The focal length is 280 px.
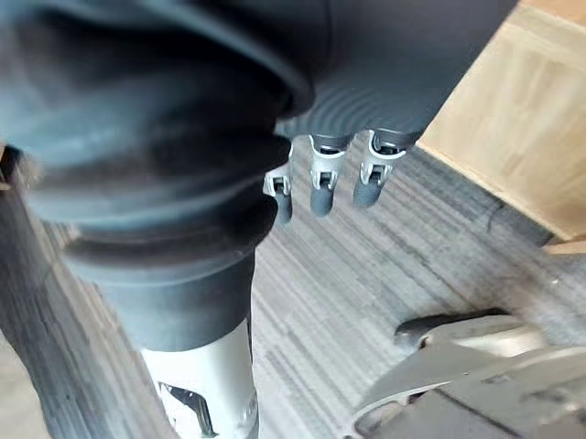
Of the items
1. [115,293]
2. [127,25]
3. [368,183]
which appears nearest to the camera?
[127,25]

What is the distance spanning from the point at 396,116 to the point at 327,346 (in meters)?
0.679

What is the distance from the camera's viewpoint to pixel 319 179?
0.556ft

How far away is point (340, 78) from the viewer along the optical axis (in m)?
0.066

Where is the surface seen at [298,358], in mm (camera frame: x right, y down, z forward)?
(30, 330, 713)

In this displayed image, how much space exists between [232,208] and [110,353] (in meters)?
1.273

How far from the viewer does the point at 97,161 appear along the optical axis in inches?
1.86

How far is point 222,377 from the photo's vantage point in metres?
0.073

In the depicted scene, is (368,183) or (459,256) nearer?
(368,183)

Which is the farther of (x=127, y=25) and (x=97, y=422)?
(x=97, y=422)

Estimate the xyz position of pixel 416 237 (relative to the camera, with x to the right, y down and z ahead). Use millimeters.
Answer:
(286, 15, 608)

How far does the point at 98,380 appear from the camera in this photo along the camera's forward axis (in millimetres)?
1074

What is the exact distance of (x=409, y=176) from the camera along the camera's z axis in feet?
2.033

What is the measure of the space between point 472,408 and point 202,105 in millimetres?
134

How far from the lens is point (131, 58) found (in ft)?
0.134

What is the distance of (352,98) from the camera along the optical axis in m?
0.074

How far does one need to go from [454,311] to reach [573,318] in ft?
0.623

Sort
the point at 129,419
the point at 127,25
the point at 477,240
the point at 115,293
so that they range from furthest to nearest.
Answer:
the point at 129,419
the point at 477,240
the point at 115,293
the point at 127,25

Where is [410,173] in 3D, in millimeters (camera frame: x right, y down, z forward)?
(278, -128, 619)

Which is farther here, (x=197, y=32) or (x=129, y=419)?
(x=129, y=419)

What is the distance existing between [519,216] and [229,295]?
0.658 m

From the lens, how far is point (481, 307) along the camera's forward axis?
1.812 feet

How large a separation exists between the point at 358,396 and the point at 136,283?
0.723m
